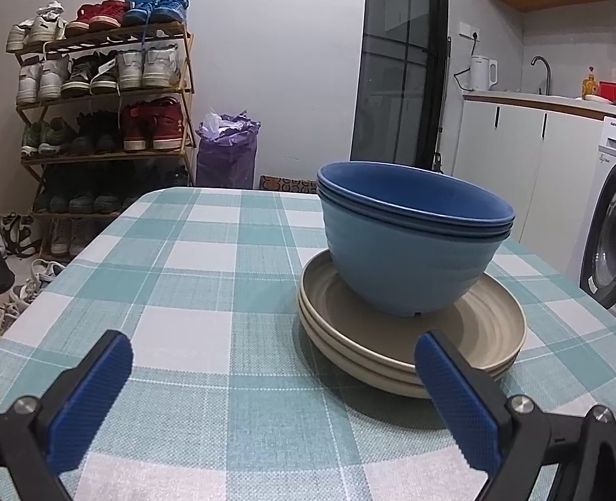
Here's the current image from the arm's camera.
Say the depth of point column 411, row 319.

27.1cm

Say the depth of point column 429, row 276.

21.5cm

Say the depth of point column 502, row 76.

188.7cm

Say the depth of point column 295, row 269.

37.1cm

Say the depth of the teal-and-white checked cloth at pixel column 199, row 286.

31.2cm

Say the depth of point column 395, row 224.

20.0cm

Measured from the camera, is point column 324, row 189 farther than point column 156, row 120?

No

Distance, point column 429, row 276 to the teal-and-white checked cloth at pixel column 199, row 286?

21.0cm

